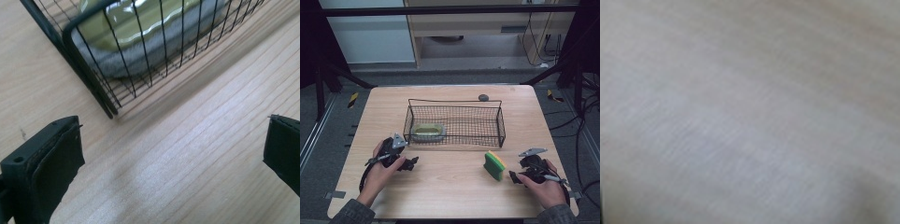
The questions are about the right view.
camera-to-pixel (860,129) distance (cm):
12.8
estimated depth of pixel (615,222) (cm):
11.4
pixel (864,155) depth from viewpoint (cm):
12.6
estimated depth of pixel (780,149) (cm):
12.4
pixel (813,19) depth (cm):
13.6
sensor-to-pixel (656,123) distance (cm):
12.2
